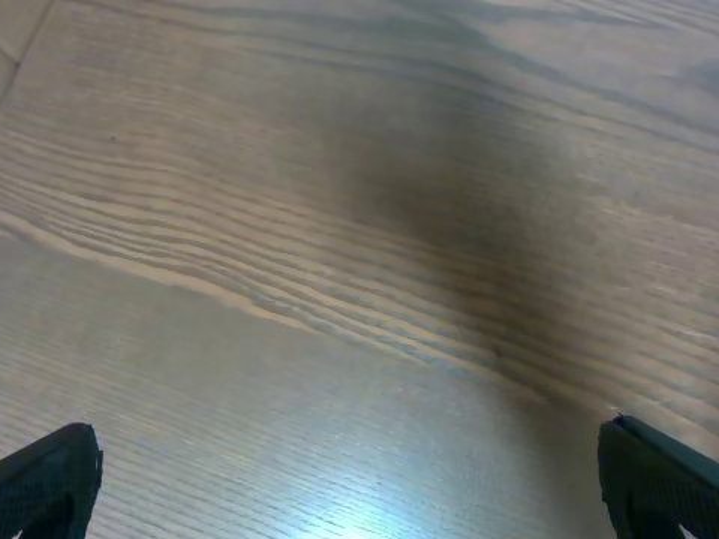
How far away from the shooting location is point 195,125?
0.37 m

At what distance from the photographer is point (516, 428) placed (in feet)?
0.99

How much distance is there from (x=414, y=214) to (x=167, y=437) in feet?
0.73

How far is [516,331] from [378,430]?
10.9 centimetres

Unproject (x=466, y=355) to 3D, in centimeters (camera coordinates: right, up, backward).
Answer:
(6.9, -5.6, -31.4)

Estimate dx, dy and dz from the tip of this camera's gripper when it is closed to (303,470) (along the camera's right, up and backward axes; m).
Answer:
(-0.035, -0.093, -0.211)

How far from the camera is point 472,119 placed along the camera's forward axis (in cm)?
35.2

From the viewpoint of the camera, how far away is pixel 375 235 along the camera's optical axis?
33.7cm

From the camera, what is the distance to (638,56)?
353mm

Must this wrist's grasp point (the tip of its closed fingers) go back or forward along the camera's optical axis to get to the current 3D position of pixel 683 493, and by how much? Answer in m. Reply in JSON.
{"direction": "back", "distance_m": 0.024}

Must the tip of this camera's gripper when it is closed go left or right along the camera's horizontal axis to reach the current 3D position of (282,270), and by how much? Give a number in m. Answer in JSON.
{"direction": "left", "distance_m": 0.053}

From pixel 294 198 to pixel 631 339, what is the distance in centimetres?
24.4

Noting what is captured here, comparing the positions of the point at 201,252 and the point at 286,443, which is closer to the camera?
the point at 286,443

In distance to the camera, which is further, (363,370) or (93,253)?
(93,253)

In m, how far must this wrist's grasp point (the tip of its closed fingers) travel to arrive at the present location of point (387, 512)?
0.23

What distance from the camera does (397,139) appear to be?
0.35 meters

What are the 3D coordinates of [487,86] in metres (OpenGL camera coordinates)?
(0.094, 0.135, -0.357)

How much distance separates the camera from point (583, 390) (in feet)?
1.00

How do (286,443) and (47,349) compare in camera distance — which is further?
(47,349)

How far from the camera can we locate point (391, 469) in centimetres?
30.2

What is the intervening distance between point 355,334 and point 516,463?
128mm

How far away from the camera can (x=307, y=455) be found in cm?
30.8

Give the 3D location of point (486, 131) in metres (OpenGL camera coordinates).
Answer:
(0.091, 0.100, -0.349)

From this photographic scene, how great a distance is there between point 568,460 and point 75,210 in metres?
0.38

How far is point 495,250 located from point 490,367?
0.256 ft
